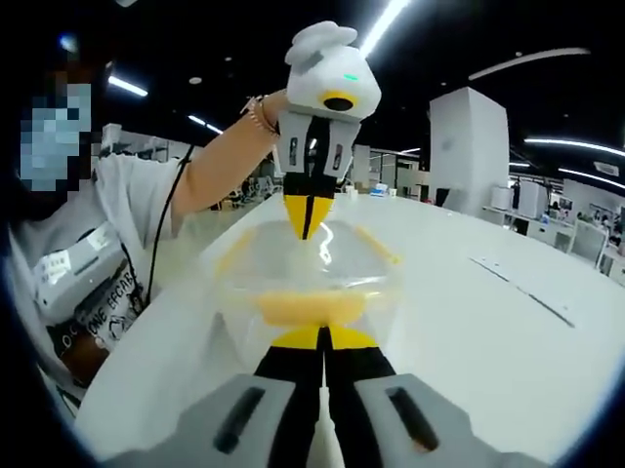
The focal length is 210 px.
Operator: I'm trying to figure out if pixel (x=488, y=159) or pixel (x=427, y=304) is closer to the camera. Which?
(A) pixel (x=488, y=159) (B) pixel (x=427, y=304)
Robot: B
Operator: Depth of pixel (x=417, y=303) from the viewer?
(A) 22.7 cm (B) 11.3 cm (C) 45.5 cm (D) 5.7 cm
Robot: A
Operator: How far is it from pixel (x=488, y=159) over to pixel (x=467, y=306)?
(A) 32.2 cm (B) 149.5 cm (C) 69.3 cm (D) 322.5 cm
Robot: D
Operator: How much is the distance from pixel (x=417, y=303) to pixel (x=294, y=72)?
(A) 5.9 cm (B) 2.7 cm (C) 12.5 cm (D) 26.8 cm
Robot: D
